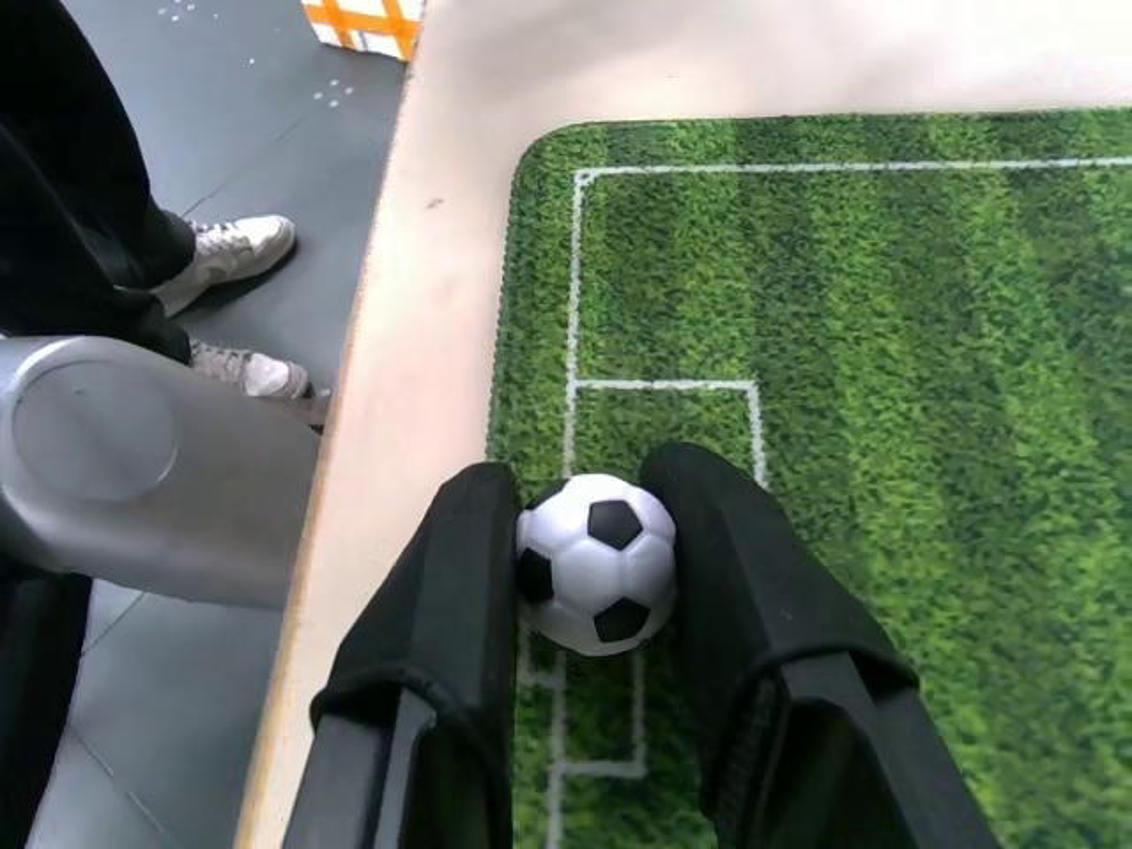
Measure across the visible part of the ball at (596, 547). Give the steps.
Real size ≈ 2.2 cm
Endpoints: (596, 474), (596, 657)
Size in pixels = 657 - 474 = 183 px
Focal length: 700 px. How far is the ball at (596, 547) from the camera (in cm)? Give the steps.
Distance from the camera = focal length · real size / size in pixels = 700 · 2.2 / 183 = 8.4 cm
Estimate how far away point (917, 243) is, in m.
0.122
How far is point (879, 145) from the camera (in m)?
0.132
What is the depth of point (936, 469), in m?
0.105
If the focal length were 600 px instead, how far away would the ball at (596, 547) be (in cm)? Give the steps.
Distance from the camera = focal length · real size / size in pixels = 600 · 2.2 / 183 = 7.2 cm
